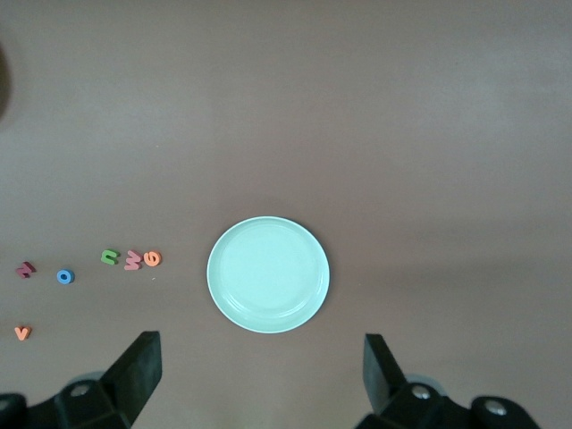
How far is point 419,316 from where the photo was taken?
1.920 ft

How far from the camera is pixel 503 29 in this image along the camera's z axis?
505 mm

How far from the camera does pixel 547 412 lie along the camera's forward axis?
23.75 inches

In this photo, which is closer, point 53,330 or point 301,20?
point 301,20

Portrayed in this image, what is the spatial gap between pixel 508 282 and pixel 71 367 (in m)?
0.79

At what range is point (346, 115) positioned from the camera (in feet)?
1.75

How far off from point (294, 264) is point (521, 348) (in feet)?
1.36

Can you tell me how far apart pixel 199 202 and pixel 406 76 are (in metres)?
0.38

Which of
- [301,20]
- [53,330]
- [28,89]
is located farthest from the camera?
[53,330]

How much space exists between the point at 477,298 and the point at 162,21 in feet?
2.20

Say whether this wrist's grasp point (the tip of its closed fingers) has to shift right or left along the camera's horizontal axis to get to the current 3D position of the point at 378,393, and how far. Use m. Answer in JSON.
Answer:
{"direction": "right", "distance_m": 0.044}

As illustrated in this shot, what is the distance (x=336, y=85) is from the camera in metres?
0.53

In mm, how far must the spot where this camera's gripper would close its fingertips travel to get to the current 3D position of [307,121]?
429

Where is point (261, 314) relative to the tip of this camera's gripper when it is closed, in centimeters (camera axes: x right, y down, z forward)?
(-3.5, 10.8, 42.6)

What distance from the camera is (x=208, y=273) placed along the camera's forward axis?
1.843 feet

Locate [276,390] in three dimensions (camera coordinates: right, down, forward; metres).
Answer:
(-0.021, 0.315, 0.622)

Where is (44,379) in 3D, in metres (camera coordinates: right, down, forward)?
(-0.453, 0.304, 0.636)

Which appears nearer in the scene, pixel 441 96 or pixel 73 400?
pixel 73 400

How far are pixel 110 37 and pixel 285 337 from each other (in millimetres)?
562

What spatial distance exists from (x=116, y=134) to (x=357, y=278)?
458 mm

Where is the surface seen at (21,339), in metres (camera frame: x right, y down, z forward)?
(-0.482, 0.222, 0.618)

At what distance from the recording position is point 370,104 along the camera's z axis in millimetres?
529

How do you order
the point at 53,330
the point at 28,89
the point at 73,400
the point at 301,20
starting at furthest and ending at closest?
the point at 53,330 > the point at 28,89 > the point at 301,20 > the point at 73,400

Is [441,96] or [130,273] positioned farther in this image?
[130,273]

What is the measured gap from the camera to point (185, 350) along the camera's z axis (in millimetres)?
616

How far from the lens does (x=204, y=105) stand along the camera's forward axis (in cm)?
53.9

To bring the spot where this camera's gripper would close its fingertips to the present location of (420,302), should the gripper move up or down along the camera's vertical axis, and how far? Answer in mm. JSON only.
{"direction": "down", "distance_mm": 86}
